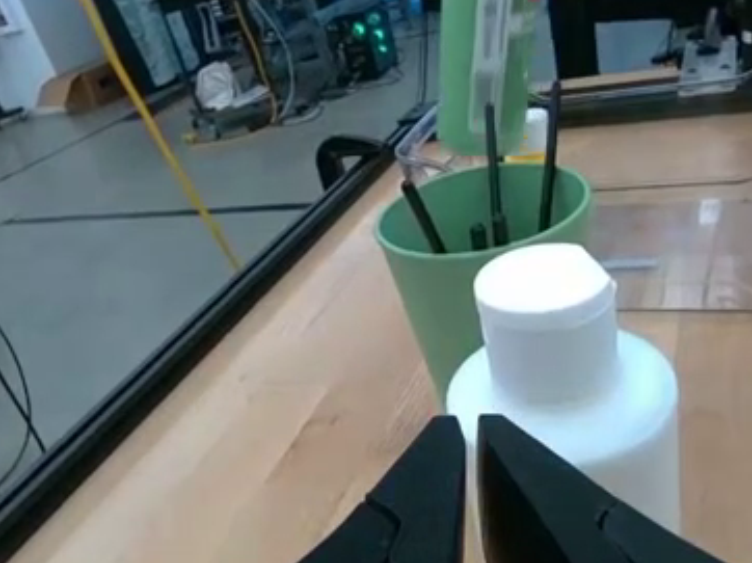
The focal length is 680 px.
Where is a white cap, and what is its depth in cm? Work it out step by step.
Position in the image: (545, 289)
Edges: (536, 245), (567, 402)
Size in pixels = √((567 − 536)² + (402 − 245)²) = 160 px
Physical size ≈ 3.3 cm
Distance from the camera = focal length × physical size ÷ size in pixels = 680 × 3.3 ÷ 160 = 14.0 cm
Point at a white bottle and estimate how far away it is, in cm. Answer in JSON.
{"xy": [564, 374], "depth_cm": 13.1}
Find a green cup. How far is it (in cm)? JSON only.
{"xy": [433, 275], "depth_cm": 24.8}
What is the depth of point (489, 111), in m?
0.28
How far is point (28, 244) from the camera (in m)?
3.56
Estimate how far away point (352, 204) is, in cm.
63.6
